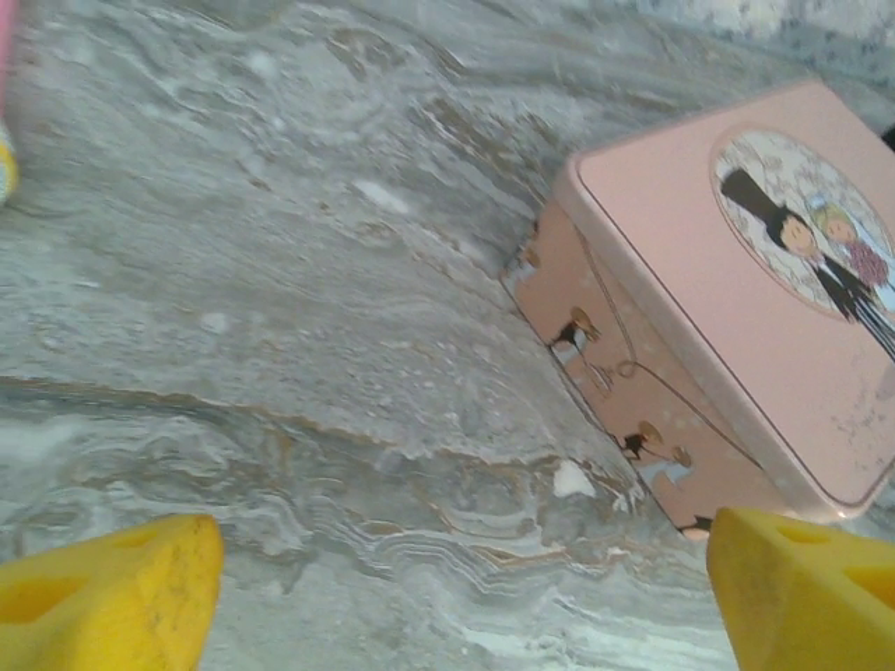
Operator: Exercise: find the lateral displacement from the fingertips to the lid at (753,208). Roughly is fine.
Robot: Close to 14cm right.
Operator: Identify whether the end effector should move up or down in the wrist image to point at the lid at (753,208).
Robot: It's up.
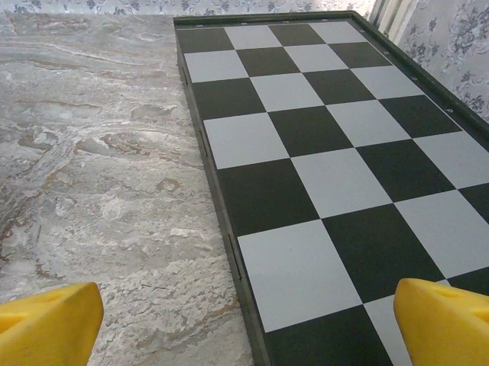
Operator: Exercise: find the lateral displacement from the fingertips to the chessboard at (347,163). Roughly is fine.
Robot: Close to 5cm right.
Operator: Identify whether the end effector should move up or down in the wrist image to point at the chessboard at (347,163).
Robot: It's up.
